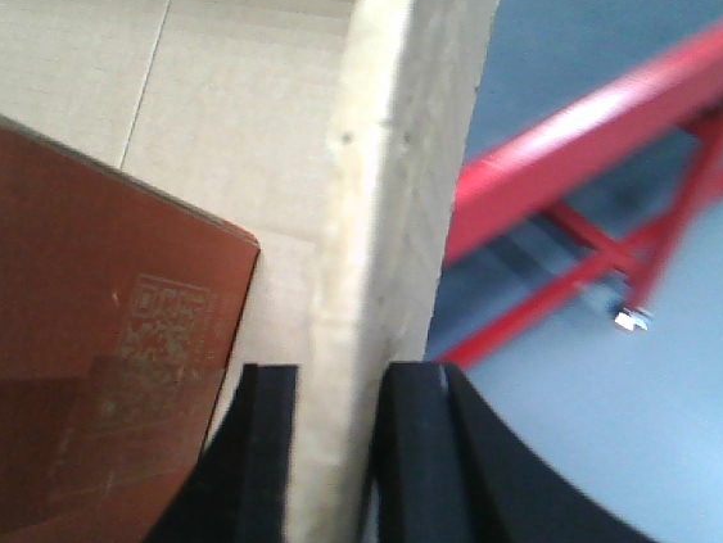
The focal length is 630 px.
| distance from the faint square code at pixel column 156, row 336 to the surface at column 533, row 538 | 16.1 centimetres. |
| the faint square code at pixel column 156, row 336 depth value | 20.4 centimetres. |
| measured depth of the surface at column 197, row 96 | 28.7 centimetres. |
